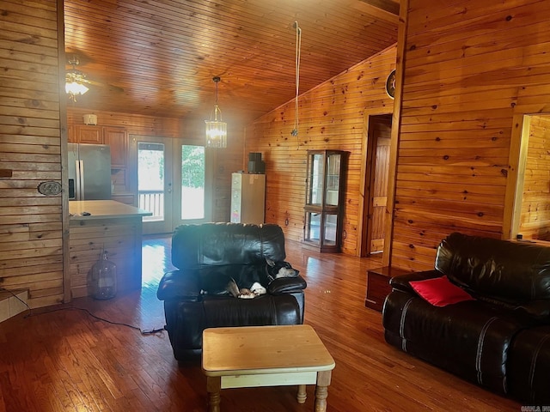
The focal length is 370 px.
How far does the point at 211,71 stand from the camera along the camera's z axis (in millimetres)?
5523

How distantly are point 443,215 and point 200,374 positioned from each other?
2570 millimetres

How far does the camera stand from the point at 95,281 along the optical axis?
12.6 ft

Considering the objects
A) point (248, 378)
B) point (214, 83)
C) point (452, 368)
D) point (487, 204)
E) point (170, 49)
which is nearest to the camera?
point (248, 378)

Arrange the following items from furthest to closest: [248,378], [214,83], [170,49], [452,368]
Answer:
[214,83]
[170,49]
[452,368]
[248,378]

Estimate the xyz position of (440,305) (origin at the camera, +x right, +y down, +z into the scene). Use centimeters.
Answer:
(118, 71, 266)

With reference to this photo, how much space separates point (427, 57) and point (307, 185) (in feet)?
10.8

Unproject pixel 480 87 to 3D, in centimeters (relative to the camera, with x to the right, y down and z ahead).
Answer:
(179, -104, 327)

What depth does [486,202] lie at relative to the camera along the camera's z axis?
326cm

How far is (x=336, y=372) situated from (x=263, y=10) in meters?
3.72

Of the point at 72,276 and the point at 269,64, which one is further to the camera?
the point at 269,64

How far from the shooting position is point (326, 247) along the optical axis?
20.6ft

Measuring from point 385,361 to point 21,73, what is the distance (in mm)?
3768

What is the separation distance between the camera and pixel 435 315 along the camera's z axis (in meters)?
2.63

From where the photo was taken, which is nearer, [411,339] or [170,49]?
[411,339]

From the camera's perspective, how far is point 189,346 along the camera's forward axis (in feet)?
8.32

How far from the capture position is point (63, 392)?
88.0 inches

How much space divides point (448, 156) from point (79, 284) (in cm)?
386

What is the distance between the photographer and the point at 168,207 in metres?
7.54

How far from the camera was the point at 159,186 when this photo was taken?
742cm

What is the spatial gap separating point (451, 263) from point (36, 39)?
157 inches

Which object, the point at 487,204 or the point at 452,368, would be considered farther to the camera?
the point at 487,204

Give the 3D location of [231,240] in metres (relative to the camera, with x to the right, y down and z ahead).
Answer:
(-0.37, 0.30, 3.20)
